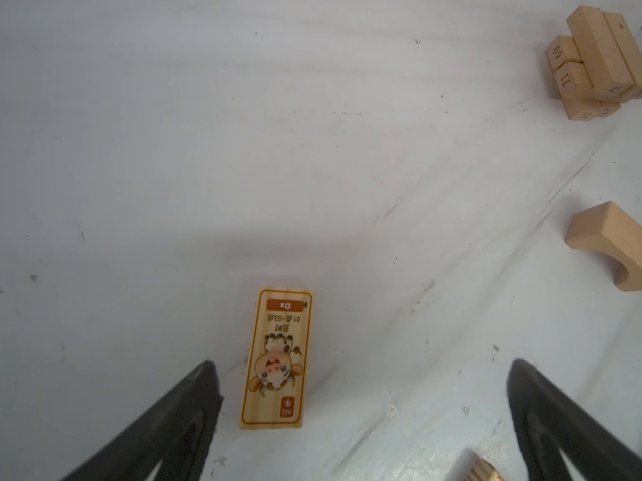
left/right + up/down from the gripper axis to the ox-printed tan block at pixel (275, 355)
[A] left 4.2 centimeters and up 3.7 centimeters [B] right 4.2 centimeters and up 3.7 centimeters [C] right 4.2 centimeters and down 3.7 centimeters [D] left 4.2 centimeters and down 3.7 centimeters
D
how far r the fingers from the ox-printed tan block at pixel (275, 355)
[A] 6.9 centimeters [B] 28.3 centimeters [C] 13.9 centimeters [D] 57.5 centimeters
A
